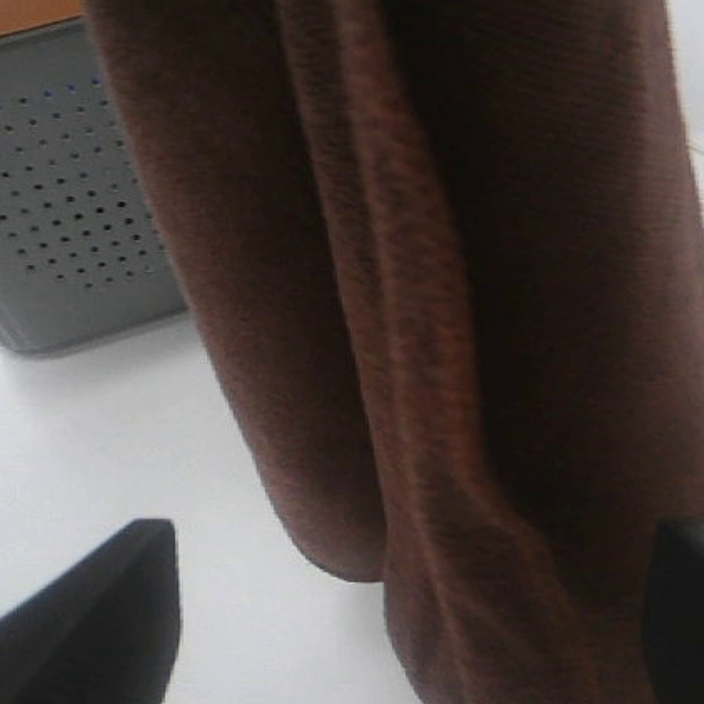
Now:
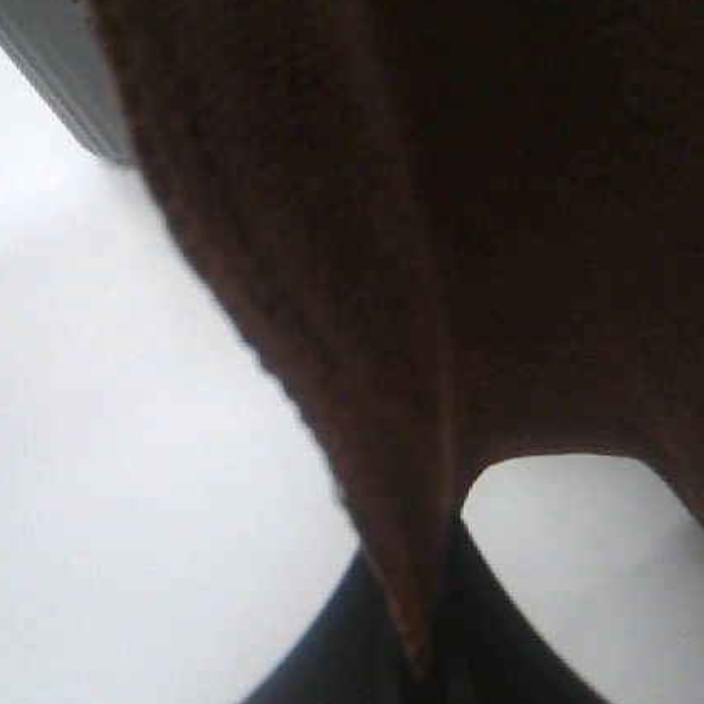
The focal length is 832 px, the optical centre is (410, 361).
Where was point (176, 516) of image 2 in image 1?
hidden
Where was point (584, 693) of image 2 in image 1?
on the gripper
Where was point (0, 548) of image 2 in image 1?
out of view
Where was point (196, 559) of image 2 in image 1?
out of view
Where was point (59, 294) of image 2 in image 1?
out of view
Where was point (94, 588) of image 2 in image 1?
out of view
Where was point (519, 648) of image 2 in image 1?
on the gripper
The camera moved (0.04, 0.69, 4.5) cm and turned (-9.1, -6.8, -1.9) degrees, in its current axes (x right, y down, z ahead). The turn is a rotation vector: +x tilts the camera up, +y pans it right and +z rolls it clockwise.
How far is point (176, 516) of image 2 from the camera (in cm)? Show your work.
Match in image 1: hidden, so can't triangulate
Depth ≈ 22.3 cm
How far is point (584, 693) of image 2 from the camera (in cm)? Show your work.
Match in image 1: it moves with the camera, so can't triangulate
Depth ≈ 7.5 cm
